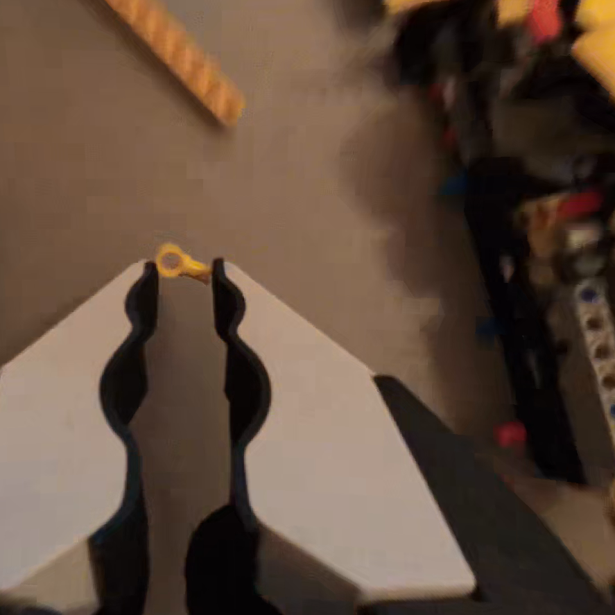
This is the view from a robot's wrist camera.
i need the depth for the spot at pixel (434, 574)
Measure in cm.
Roughly 6.8 centimeters from the viewpoint.
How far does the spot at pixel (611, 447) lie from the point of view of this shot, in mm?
Estimated at 169 millimeters.
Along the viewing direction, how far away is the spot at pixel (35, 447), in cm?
Roughly 7.4 centimeters from the viewpoint.
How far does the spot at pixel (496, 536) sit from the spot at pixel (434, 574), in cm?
Just about 1.1 centimeters.
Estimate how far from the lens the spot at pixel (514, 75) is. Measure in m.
Roughly 0.179 meters from the viewpoint.
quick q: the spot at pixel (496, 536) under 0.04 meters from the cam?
No.
